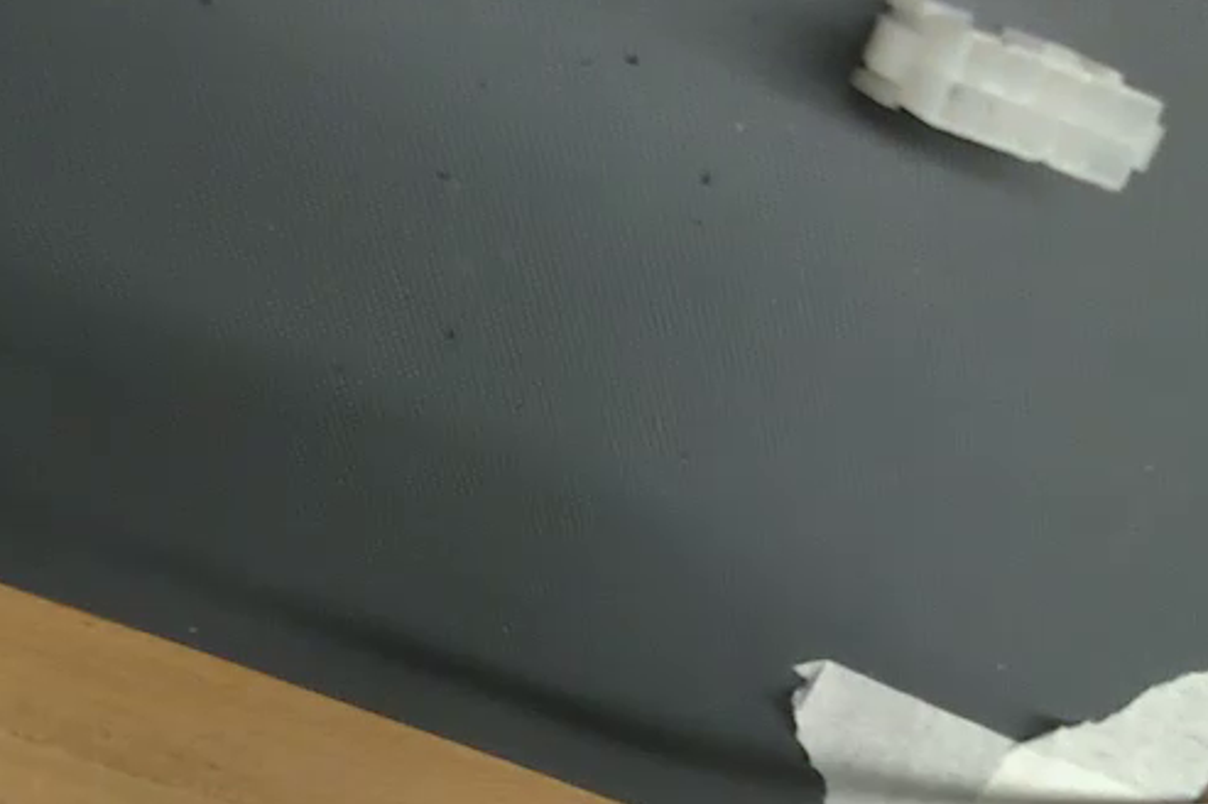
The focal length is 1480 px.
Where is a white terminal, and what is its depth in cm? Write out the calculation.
Location: (1015, 94)
Endpoints: (871, 38), (1155, 146)
Apparent size = √((1155 − 871)² + (146 − 38)²) = 304 px
True size ≈ 3.2 cm
Depth = focal length × true size ÷ apparent size = 1480 × 3.2 ÷ 304 = 15.6 cm
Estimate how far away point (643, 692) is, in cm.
20.6
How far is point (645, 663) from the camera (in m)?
0.204
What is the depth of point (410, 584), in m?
0.197
